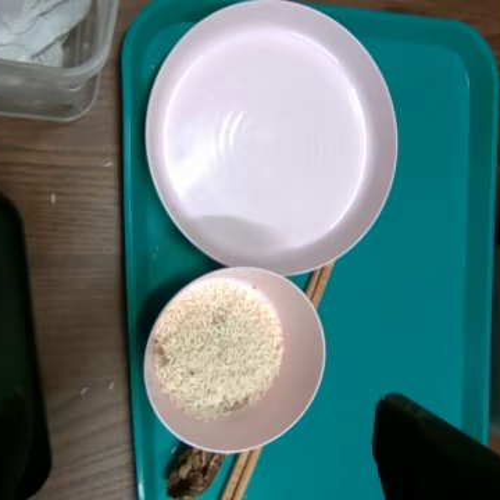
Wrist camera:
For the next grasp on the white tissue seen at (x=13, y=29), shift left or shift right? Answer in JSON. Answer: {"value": "left"}
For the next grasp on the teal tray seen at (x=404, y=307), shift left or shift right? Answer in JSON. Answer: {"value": "right"}
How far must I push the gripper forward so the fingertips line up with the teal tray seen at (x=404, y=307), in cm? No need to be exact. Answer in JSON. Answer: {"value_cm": 24}
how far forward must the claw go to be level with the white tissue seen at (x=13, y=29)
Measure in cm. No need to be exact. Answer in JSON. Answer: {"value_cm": 20}
